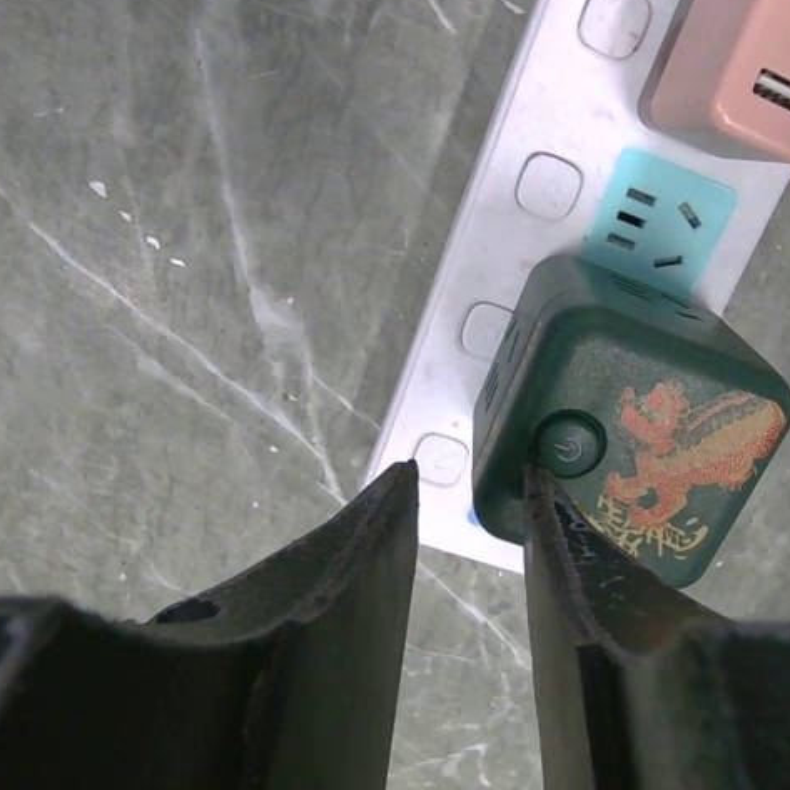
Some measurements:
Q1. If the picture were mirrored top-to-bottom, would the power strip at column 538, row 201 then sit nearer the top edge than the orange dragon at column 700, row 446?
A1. no

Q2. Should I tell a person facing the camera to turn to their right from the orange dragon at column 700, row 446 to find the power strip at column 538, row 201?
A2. yes

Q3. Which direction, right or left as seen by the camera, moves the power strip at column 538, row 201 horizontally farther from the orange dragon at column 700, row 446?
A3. left

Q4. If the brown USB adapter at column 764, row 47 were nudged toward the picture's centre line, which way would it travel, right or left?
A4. left

